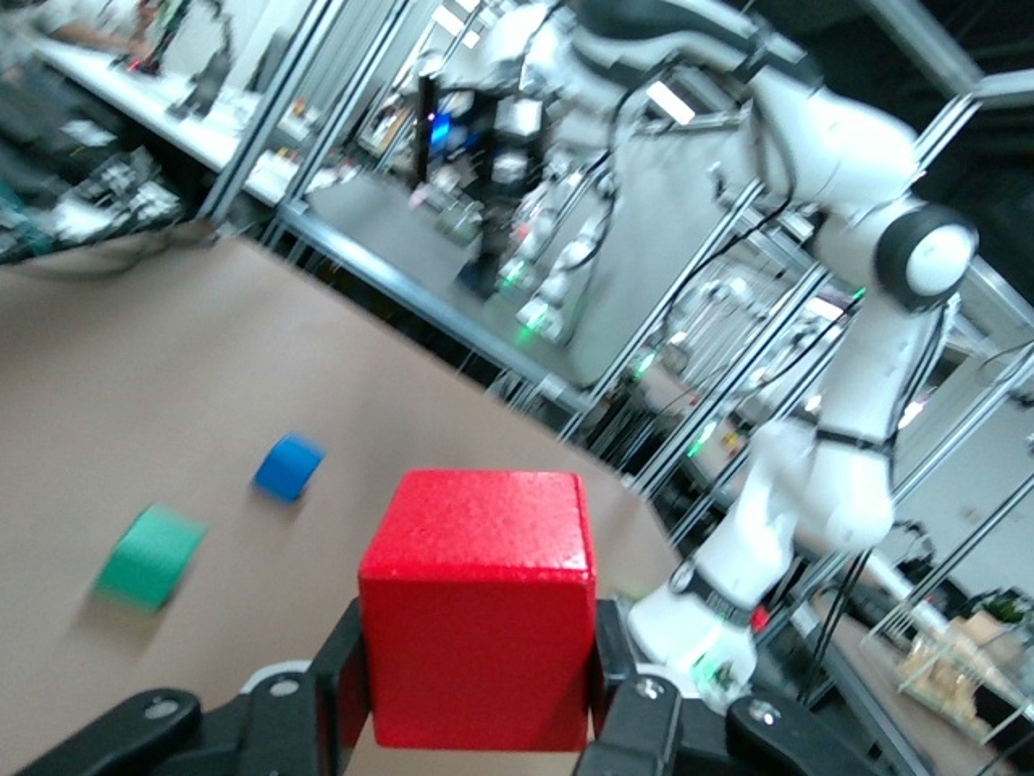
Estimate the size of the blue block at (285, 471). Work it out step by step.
True size ≈ 7.1 cm
Edges: (272, 493), (306, 439)
Size in the image = √((306 − 272)² + (493 − 439)²) = 64 px
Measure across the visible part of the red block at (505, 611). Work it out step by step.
True size ≈ 4.9 cm
Edges: (361, 608), (594, 613)
Size in the image = √((594 − 361)² + (613 − 608)²) = 233 px
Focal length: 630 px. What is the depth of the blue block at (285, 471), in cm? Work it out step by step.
Depth = focal length × true size ÷ size in the image = 630 × 7.1 ÷ 64 = 69.9 cm
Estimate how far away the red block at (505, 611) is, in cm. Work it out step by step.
Depth = focal length × true size ÷ size in the image = 630 × 4.9 ÷ 233 = 13.2 cm
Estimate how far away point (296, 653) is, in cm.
54.3
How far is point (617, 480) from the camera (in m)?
1.640
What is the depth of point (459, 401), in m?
1.369
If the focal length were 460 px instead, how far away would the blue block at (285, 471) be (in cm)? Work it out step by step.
Depth = focal length × true size ÷ size in the image = 460 × 7.1 ÷ 64 = 51.0 cm
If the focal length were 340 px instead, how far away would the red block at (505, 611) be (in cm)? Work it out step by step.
Depth = focal length × true size ÷ size in the image = 340 × 4.9 ÷ 233 = 7.2 cm
